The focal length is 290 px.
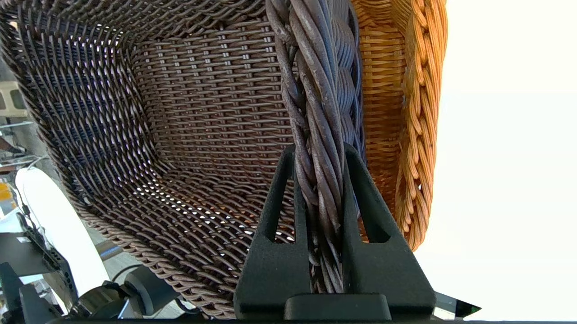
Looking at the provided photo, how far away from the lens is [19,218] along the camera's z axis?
127.4 centimetres

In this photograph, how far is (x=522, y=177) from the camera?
0.212m

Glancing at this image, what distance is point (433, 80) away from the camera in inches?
5.75

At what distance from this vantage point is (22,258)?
1.118 metres

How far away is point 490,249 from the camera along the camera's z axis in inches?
9.32

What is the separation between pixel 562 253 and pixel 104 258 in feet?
3.920

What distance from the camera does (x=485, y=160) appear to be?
0.730 feet

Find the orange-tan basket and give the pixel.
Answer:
[405,113]

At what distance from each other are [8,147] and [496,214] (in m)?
6.116

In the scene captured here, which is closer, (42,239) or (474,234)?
(474,234)

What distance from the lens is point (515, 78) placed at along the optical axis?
199mm

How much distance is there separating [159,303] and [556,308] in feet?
1.790

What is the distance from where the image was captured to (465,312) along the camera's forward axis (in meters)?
0.259

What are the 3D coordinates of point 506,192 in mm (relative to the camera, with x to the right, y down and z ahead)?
(166, 22, 220)

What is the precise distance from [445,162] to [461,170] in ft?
0.044

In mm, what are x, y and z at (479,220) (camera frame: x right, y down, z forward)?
(155, 46, 236)

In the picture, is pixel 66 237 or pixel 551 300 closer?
pixel 551 300

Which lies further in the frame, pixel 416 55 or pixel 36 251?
pixel 36 251
